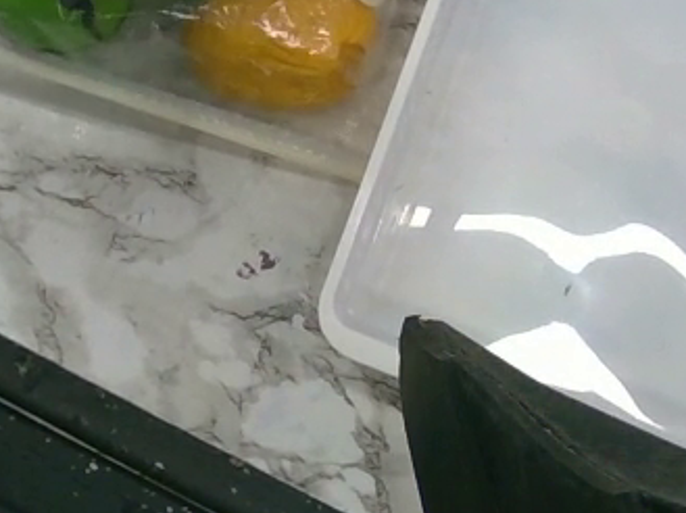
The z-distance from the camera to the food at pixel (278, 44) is 363 millimetres.
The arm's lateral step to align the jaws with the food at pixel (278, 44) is 30 millimetres right.
